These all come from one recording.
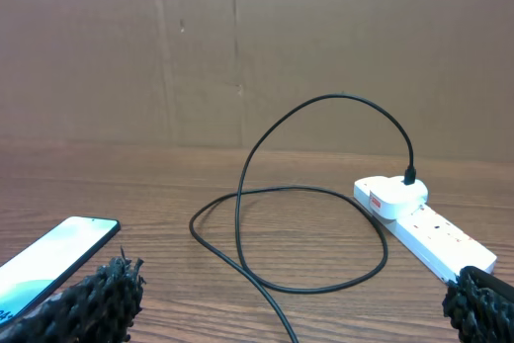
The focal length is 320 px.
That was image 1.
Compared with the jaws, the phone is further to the left in the image.
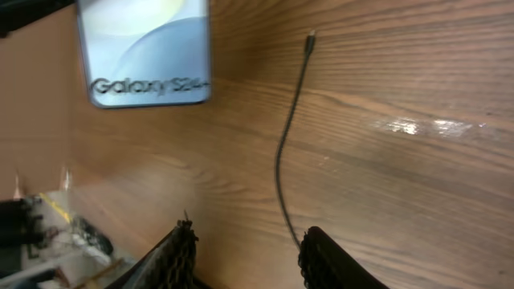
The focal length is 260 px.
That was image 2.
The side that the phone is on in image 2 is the left.
